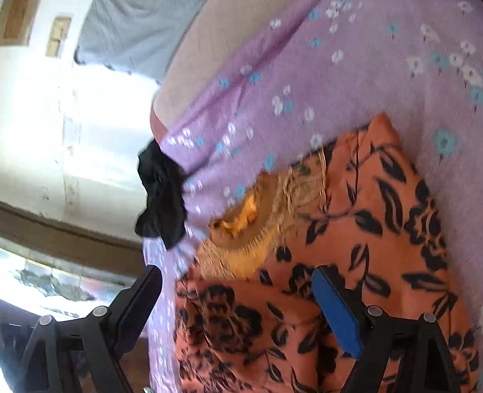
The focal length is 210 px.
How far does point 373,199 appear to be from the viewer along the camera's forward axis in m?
0.135

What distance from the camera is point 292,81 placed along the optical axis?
298mm

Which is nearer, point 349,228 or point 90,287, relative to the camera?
point 349,228

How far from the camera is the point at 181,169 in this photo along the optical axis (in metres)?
0.586

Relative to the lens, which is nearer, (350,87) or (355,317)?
(355,317)

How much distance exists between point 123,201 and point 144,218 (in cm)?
55.6

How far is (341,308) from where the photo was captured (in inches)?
2.89

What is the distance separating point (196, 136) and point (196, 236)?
232 mm

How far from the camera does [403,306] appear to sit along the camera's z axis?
0.091 m

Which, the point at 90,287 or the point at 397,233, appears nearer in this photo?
the point at 397,233

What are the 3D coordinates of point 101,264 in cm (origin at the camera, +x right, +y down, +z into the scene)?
(-79.2, 38.0, 98.9)

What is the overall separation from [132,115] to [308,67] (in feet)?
2.231

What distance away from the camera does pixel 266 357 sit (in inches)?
6.47

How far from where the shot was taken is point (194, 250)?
43.5 cm

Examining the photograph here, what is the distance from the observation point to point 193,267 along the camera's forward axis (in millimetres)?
390

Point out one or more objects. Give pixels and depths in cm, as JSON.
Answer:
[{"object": "orange floral garment", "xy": [352, 274], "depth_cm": 13.5}, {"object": "black garment", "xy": [161, 195], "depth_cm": 58.3}]

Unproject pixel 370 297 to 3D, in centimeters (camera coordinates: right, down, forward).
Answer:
(8.8, 6.7, 11.4)

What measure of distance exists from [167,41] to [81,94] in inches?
17.22
